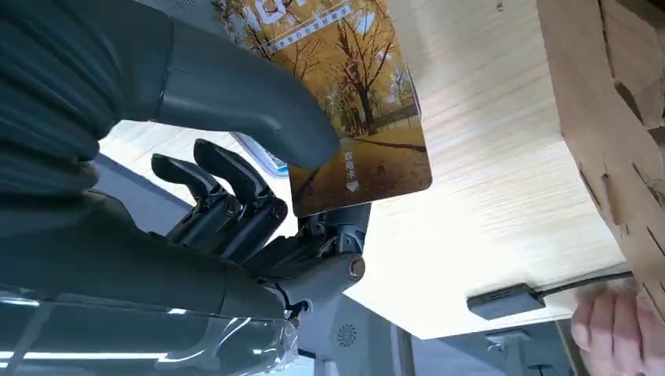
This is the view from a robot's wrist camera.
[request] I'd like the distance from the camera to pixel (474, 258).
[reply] The camera is 33.3 centimetres from pixel (474, 258).
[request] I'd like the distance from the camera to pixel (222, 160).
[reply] The camera is 14.9 centimetres from pixel (222, 160).
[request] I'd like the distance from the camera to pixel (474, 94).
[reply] The camera is 18.3 centimetres from pixel (474, 94).
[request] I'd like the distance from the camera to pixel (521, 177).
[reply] The camera is 23.8 centimetres from pixel (521, 177).
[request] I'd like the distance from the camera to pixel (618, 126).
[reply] The camera is 10.4 centimetres from pixel (618, 126).
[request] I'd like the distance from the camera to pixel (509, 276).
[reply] The camera is 36.1 centimetres from pixel (509, 276).
